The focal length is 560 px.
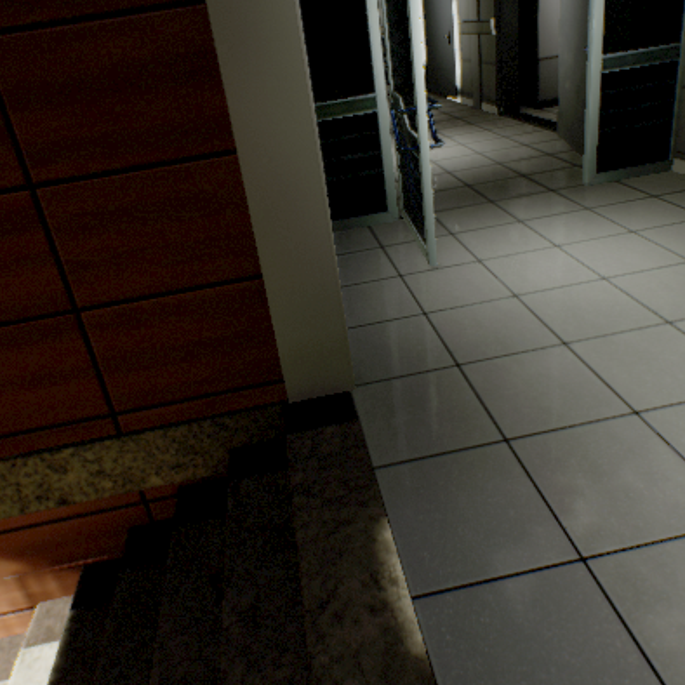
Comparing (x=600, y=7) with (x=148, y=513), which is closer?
(x=148, y=513)

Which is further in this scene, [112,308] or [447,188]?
[447,188]

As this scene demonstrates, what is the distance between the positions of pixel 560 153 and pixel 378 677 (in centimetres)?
495

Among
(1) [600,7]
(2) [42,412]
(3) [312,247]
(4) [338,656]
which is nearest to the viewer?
(4) [338,656]

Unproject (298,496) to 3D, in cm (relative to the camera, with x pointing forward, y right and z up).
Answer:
(203, -16, -51)

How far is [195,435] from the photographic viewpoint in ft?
8.14

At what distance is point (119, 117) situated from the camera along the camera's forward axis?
179 cm

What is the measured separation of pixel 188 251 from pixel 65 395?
823 millimetres

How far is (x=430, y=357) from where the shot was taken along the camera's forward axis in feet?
8.63

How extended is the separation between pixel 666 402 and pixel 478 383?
683 mm

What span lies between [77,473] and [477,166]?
170 inches

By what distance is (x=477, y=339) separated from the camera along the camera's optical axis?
2.70 meters

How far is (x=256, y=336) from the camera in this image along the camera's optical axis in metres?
2.32

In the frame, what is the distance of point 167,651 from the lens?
6.61 ft

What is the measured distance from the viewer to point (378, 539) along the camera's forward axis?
1840mm

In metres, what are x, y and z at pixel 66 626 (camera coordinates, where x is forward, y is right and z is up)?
(2.54, -1.18, -1.18)

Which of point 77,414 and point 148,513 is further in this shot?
point 148,513

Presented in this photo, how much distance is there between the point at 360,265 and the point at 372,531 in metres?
2.06

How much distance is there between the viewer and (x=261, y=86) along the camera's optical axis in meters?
1.79

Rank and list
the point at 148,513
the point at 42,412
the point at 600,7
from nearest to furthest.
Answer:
the point at 42,412
the point at 148,513
the point at 600,7

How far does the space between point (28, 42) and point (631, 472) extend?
7.90 feet

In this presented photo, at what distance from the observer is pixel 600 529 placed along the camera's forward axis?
178 cm

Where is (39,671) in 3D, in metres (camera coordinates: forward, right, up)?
(2.58, -1.30, -1.38)
